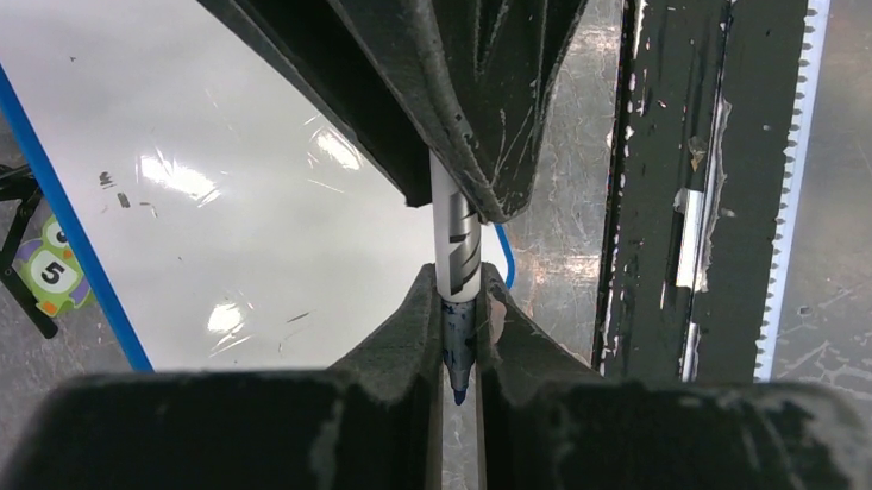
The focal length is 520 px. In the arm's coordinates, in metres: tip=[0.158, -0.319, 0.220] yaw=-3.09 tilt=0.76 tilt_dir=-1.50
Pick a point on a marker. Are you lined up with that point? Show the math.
Marker: at (455, 257)
Where the gripper would land if lowered straight down: (468, 198)
Error right in the image ~ 0.001 m
Error up in the image ~ 0.014 m, ignoring height (the point only appears below the landing spot because of the viewpoint)
Image right, in the arm's axes = (cos(yaw), sin(yaw)) = (cos(-3.09), sin(-3.09)) = (-0.999, -0.052)
Image up, in the arm's axes = (-sin(yaw), cos(yaw)) = (0.052, -0.999)
Move = error right * image right + error up * image up = 0.001 * (-0.999, -0.052) + 0.014 * (0.052, -0.999) = (0.000, -0.014) m
Target = tip + move = (0.158, -0.319) + (0.000, -0.014) = (0.158, -0.333) m
Distance to move = sqrt(0.000**2 + (-0.014)**2) = 0.014 m
Lined up (within 0.02 m)? 0.014 < 0.02, so yes
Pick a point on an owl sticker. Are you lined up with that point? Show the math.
Owl sticker: at (50, 270)
Where the gripper would land if lowered straight down: (468, 198)
Error right in the image ~ -0.281 m
Error up in the image ~ -0.045 m
Image right, in the arm's axes = (cos(yaw), sin(yaw)) = (cos(-3.09), sin(-3.09)) = (-0.999, -0.052)
Image up, in the arm's axes = (-sin(yaw), cos(yaw)) = (0.052, -0.999)
Move = error right * image right + error up * image up = -0.281 * (-0.999, -0.052) + (-0.045) * (0.052, -0.999) = (0.278, 0.060) m
Target = tip + move = (0.158, -0.319) + (0.278, 0.060) = (0.436, -0.259) m
Distance to move = sqrt(0.278**2 + 0.060**2) = 0.284 m
Lined up (within 0.02 m)? 0.284 >= 0.02, so no
